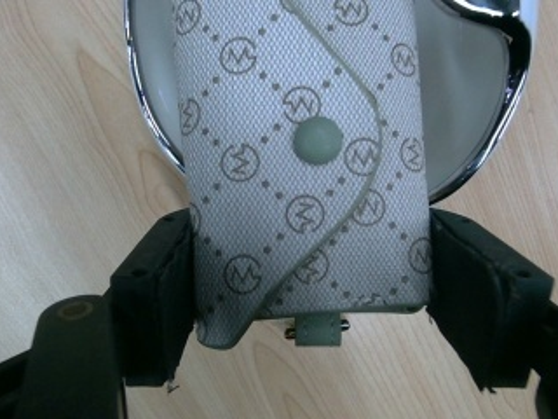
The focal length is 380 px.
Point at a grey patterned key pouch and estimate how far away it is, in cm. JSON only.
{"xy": [300, 105], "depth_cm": 8.1}
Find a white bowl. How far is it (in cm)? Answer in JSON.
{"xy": [459, 91], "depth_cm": 12.0}
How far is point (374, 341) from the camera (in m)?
0.23
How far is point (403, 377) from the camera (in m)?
0.24
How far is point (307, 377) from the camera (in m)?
0.23
